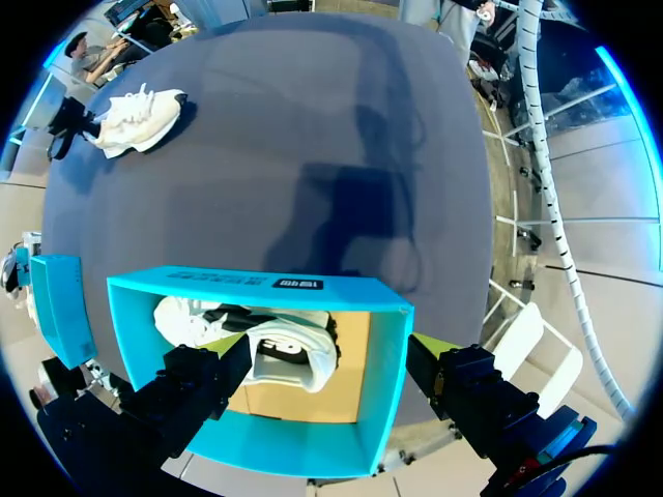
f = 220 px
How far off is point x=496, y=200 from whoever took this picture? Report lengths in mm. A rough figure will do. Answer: 1119mm
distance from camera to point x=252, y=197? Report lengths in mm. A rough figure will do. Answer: 313mm
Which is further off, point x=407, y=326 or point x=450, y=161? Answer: point x=450, y=161
